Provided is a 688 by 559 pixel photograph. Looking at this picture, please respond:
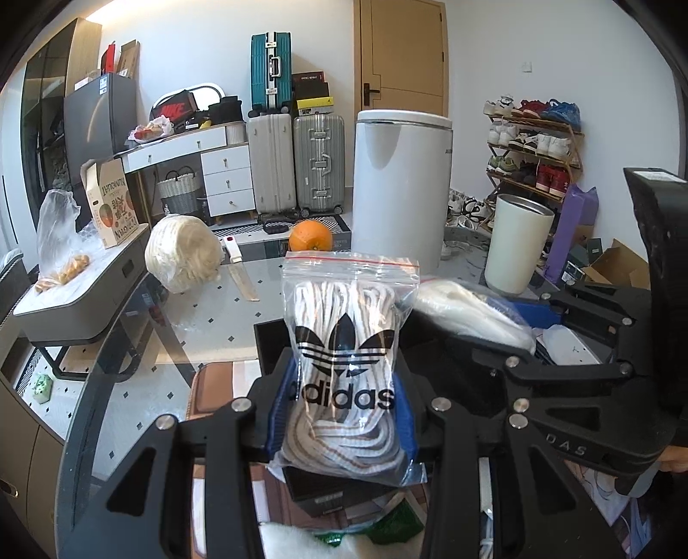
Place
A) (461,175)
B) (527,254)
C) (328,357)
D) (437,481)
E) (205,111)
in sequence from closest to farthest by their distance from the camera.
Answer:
(437,481), (328,357), (527,254), (205,111), (461,175)

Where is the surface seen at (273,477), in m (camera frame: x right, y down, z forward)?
(-0.048, 0.133, 0.144)

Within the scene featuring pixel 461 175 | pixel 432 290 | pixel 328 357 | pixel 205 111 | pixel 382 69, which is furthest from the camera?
pixel 461 175

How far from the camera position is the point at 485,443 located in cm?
6.2

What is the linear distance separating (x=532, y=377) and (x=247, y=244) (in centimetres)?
46.3

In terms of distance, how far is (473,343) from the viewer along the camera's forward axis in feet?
0.429

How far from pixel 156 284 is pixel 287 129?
1.547 m

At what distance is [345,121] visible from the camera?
1947mm

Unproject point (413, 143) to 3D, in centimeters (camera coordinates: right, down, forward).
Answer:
(8.4, -16.7, 27.1)

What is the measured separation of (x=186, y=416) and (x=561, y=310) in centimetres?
29.3

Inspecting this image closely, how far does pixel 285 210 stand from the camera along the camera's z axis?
183.2 cm

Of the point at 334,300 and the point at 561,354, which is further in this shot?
the point at 561,354

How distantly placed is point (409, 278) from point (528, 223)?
0.751ft

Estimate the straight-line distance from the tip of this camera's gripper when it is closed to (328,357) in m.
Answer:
0.028

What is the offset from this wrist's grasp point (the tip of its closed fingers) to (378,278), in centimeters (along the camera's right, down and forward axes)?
(1.9, -3.8, 0.3)

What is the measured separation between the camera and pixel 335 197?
187.0cm

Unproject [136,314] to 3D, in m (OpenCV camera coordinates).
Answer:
(-0.294, 0.042, 0.290)

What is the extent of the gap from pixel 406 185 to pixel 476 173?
2148 mm

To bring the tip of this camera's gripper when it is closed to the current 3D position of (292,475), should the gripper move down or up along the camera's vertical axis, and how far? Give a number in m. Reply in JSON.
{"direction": "down", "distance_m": 0.045}

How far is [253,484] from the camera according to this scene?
137 millimetres

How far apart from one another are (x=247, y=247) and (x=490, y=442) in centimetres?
45.9

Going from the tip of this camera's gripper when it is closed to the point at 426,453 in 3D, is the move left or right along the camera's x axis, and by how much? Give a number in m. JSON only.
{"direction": "right", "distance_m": 0.025}

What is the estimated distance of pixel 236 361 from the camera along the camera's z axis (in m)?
0.235

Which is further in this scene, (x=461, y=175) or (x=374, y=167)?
(x=461, y=175)

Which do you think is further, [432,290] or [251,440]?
[432,290]

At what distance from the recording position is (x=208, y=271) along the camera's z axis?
0.348 meters

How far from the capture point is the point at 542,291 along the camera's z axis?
0.332m
